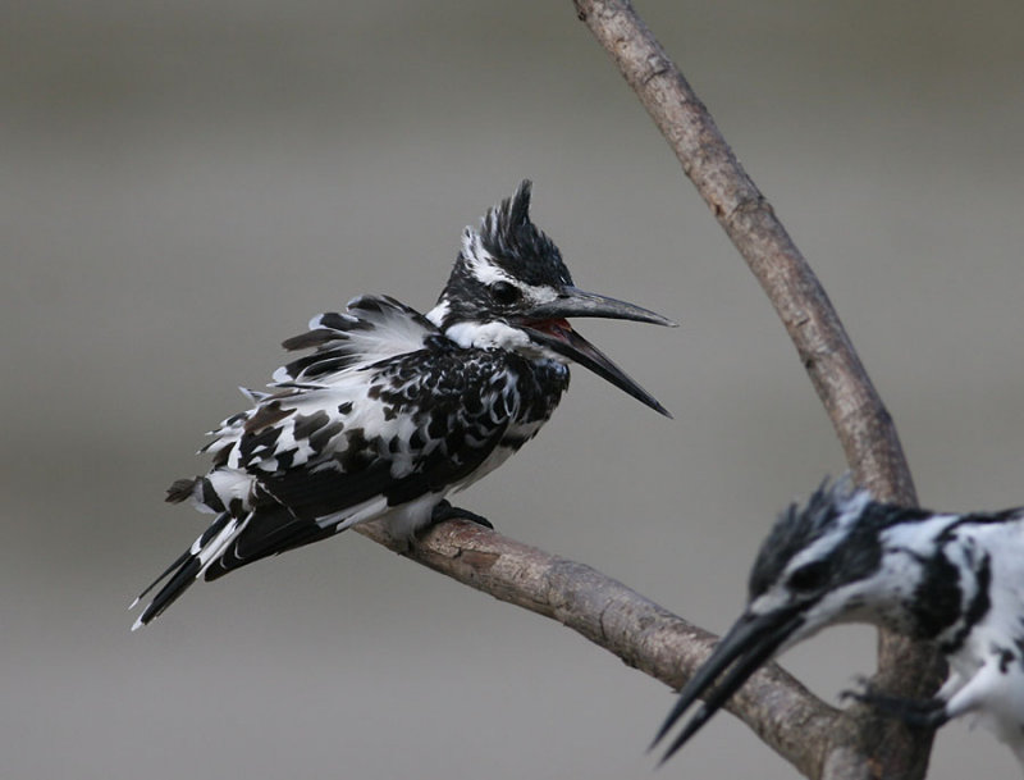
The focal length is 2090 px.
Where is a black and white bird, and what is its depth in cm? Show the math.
Position in the image: (398, 404)
Edge pixels: (137, 600), (575, 288)
Span in pixels = √((575 - 137)² + (600 - 288)²) = 538 px
Real span ≈ 20.5 cm
Depth = focal length × real span / span in pixels = 2090 × 20.5 / 538 = 79.6 cm
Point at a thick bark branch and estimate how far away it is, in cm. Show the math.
Position in the image: (620, 628)
Edge pixels: (366, 524), (831, 731)
Span in pixels = √((831 - 366)² + (731 - 524)²) = 509 px
Real span ≈ 16.2 cm
Depth = focal length × real span / span in pixels = 2090 × 16.2 / 509 = 66.5 cm
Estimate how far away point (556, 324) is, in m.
0.820
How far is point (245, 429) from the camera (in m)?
0.799
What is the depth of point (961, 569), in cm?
55.4
